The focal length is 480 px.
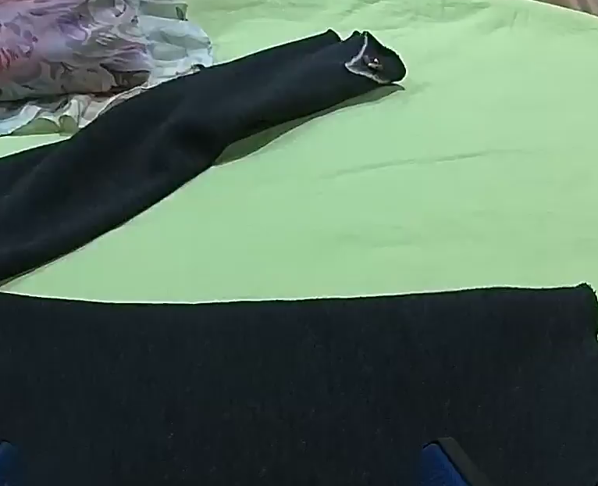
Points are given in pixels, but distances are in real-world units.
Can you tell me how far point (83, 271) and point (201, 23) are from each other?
28.6 cm

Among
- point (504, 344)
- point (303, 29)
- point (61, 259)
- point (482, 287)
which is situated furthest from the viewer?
point (303, 29)

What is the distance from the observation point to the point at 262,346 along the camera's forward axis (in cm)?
18.3

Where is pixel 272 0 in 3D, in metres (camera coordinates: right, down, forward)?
(-0.017, -0.236, 0.426)

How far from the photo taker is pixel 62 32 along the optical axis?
0.327 metres

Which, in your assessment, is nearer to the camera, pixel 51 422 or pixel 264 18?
pixel 51 422

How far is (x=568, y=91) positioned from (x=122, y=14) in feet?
1.268

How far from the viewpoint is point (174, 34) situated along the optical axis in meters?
0.377

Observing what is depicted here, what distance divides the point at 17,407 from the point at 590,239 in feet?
0.969

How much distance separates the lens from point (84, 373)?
17.4 cm

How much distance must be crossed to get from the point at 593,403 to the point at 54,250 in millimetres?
274

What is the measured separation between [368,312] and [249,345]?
49 mm

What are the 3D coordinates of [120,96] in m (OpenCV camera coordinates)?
(-0.134, -0.118, 0.346)

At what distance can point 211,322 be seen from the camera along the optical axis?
0.633ft

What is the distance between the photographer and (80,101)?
0.344 metres

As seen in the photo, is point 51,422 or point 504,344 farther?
point 504,344

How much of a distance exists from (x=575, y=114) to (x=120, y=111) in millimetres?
352

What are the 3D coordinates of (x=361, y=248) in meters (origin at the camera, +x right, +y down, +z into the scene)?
(0.030, 0.002, 0.232)

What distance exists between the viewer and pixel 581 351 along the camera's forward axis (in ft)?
0.583

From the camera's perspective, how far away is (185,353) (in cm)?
18.1

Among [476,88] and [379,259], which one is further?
[476,88]

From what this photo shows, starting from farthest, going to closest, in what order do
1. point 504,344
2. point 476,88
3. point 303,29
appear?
point 303,29, point 476,88, point 504,344

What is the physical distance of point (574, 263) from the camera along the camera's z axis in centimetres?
22.1
